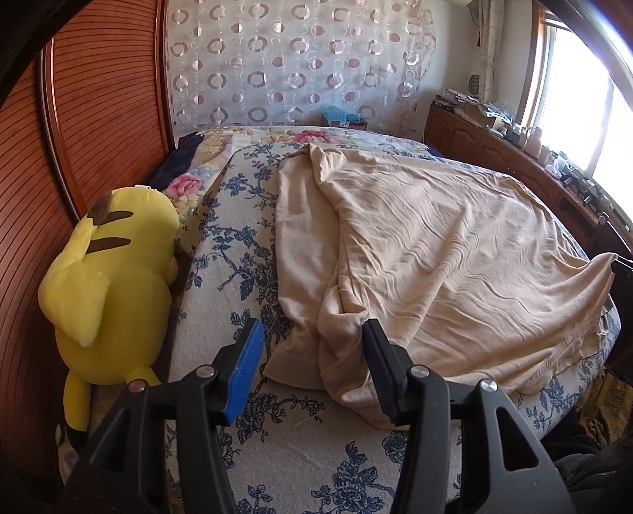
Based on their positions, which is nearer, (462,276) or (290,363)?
(290,363)

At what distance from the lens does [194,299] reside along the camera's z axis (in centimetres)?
15.9

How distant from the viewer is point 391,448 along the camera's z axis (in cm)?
10.2

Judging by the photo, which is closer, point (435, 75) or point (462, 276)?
point (462, 276)

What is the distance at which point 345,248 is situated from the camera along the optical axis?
178mm

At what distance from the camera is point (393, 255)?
0.599ft

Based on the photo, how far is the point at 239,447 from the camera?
0.10 metres

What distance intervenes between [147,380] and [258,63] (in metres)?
2.04

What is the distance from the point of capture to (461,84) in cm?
157.3

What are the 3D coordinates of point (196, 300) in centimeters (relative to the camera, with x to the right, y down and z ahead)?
(-8.4, 2.7, 15.9)

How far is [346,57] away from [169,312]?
2092 mm

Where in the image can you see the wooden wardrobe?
[99,119]

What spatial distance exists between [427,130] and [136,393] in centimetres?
257.2

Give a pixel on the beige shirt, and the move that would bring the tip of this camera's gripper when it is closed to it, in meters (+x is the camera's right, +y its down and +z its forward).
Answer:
(434, 252), offset (0.105, -0.044, 0.064)

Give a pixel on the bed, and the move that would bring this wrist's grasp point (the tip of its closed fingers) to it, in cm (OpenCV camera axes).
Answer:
[252, 222], offset (-5.8, -7.3, 9.3)

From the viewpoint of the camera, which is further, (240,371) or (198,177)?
(198,177)

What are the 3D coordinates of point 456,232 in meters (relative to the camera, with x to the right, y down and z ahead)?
(0.144, -0.031, 0.217)

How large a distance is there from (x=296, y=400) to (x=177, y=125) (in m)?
2.25

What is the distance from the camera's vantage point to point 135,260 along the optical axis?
0.32 metres

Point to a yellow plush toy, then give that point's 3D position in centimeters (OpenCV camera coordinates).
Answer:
(114, 273), at (-30.1, 1.6, 27.4)

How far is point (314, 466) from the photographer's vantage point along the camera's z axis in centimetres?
9.4
